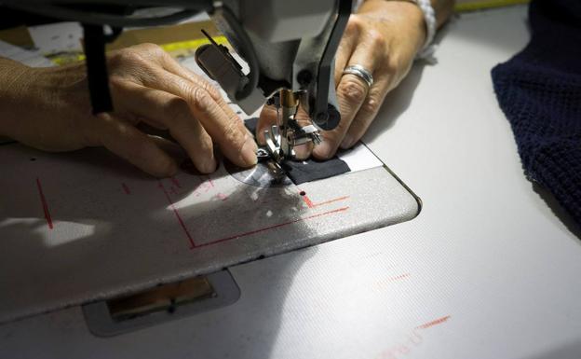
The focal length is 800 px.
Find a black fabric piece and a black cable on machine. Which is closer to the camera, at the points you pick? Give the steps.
Black fabric piece: at (307, 165), depth ≈ 63.6 cm
Black cable on machine: at (97, 68), depth ≈ 49.6 cm
Comparison: 49.6 < 63.6
Closer to the camera: black cable on machine
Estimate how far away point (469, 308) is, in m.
0.54
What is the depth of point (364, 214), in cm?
58.9
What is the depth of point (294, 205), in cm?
59.2
